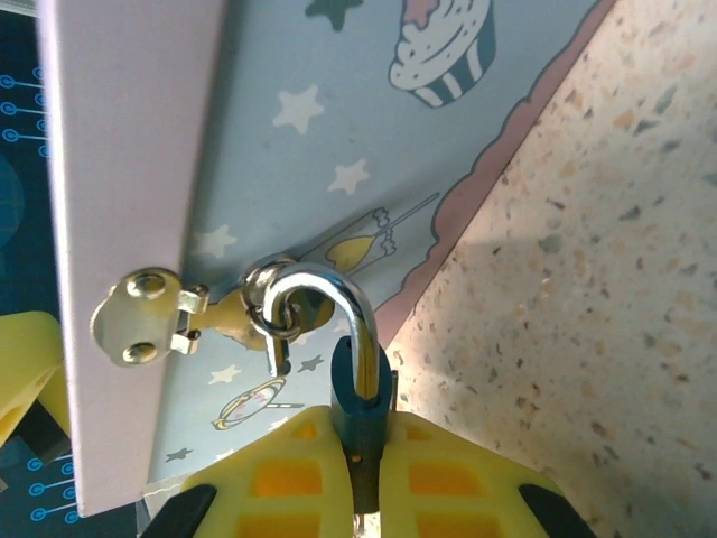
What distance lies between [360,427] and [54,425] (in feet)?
0.720

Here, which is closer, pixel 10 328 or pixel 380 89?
pixel 380 89

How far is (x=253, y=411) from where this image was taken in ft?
0.376

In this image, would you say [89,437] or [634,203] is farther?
[89,437]

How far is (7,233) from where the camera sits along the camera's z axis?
0.608m

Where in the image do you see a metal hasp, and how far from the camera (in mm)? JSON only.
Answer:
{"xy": [137, 321], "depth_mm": 71}

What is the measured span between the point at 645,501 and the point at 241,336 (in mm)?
74

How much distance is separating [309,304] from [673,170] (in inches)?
2.43

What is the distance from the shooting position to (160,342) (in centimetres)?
7.5

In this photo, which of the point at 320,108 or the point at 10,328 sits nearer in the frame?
the point at 320,108

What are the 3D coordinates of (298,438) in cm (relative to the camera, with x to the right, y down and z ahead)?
(-1.1, 3.0, 7.8)

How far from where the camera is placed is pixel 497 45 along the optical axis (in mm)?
65

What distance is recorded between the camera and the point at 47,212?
63.3cm

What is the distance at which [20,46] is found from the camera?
24.13 inches

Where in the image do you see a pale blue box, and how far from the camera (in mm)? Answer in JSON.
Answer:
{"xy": [337, 136], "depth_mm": 65}

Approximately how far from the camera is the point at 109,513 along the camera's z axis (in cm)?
67.0

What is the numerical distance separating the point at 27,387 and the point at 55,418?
0.123 metres

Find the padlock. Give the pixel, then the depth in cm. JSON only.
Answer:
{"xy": [363, 402], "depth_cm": 7.6}

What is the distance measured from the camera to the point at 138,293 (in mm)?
68

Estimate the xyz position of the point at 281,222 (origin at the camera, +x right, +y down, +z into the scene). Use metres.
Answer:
(-0.013, -0.008, 0.072)
